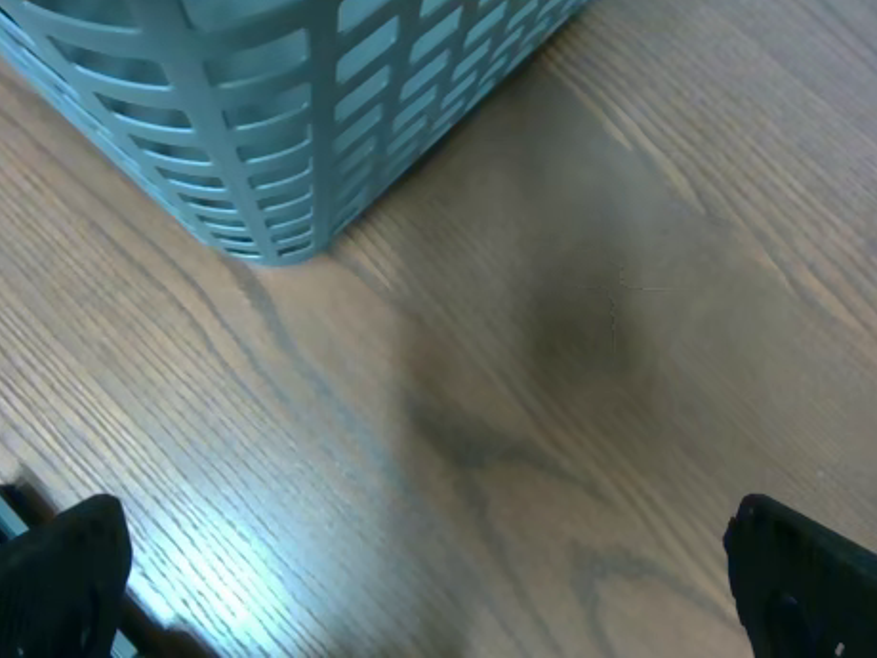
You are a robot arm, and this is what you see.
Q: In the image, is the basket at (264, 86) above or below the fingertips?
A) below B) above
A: B) above
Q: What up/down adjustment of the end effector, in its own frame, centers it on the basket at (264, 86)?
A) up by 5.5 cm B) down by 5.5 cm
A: A) up by 5.5 cm
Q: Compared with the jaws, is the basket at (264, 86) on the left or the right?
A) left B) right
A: A) left
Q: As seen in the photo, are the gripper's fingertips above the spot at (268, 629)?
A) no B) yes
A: B) yes
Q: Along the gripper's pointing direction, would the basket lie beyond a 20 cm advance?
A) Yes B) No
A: B) No
